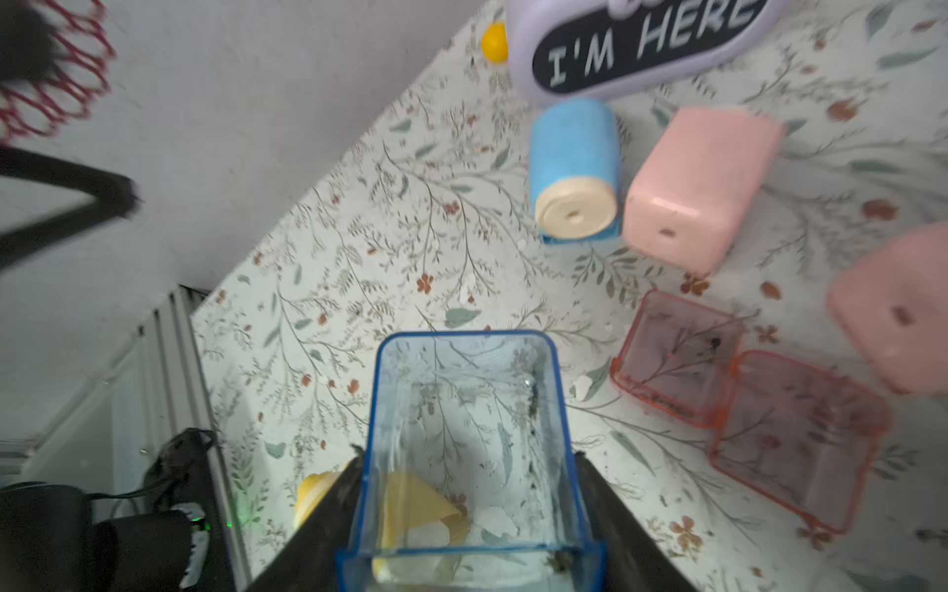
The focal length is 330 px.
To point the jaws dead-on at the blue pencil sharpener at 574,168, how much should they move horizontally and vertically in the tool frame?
5.8 cm to the right, 6.1 cm up

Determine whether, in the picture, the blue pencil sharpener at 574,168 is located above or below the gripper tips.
above

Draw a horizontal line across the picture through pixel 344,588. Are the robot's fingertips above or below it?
above

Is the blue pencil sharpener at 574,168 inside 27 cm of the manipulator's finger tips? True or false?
true

